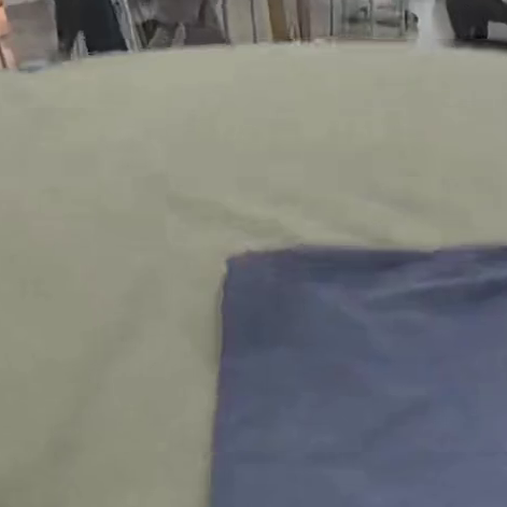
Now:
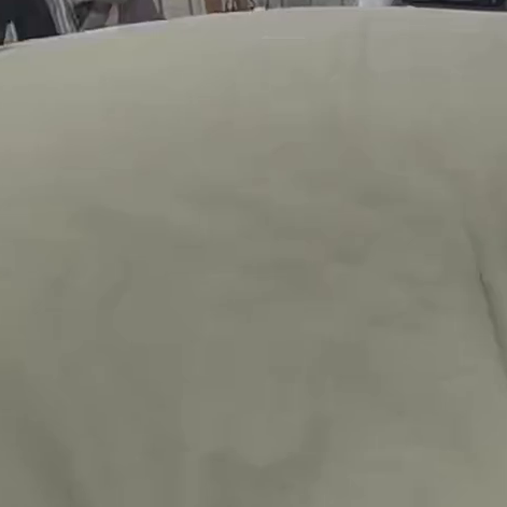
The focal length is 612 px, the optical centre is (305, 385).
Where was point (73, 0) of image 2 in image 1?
[141, 17]
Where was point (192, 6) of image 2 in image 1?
[256, 33]
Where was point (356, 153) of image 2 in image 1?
[409, 178]
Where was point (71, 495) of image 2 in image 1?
[172, 413]
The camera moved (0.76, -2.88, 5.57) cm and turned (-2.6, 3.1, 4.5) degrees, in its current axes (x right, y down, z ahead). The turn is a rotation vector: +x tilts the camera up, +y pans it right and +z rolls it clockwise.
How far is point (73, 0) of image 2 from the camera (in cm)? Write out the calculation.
Same point in image 1: (141, 17)
Lens distortion: too large to triangulate
Estimated depth ≈ 197.3 cm
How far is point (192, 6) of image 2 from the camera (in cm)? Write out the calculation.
Same point in image 1: (256, 33)
Lens distortion: too large to triangulate
Estimated depth ≈ 200.2 cm
